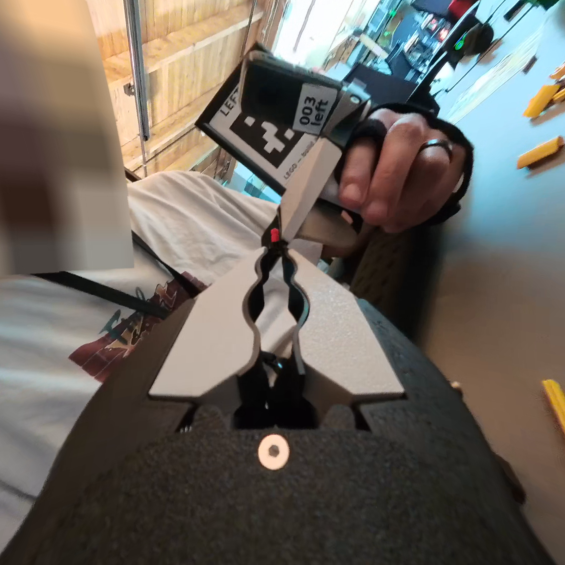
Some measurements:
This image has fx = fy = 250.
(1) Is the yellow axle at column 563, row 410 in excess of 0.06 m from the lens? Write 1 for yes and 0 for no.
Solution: 1
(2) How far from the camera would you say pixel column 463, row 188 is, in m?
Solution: 0.202
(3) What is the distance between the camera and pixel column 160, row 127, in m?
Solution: 4.060
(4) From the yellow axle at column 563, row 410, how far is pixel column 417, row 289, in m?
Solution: 0.112
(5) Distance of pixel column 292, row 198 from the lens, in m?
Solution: 0.140
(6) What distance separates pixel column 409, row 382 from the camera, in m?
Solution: 0.068
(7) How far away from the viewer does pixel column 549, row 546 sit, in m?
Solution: 0.083
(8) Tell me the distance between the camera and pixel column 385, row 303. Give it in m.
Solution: 0.209
